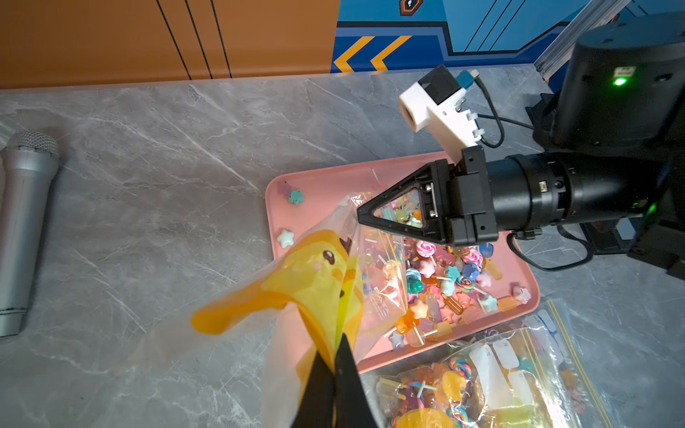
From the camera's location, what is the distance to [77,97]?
1.249 feet

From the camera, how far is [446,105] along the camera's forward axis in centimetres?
20.6

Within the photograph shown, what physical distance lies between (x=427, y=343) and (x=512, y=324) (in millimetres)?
133

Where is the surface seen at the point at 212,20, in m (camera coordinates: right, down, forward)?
(-0.195, -0.283, 0.381)

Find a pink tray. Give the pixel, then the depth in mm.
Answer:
(318,184), 384 mm

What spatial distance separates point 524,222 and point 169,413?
0.39 m

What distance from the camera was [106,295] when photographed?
0.29 metres

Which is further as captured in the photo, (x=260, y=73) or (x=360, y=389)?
(x=260, y=73)

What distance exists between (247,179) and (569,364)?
53.3cm

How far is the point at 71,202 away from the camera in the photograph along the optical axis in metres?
0.32

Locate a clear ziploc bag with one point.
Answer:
(318, 282)

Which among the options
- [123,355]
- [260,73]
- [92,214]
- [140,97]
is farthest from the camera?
[260,73]

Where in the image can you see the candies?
(445, 282)

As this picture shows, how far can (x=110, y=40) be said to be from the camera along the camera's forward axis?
370 millimetres

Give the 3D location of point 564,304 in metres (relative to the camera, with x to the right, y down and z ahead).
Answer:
(0.352, 0.136, 0.368)

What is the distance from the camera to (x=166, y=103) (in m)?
0.40

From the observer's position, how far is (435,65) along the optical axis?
57.0 centimetres

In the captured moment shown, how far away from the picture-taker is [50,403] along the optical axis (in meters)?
0.25

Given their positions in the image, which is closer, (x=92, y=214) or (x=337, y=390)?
(x=337, y=390)

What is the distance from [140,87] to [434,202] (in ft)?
1.63
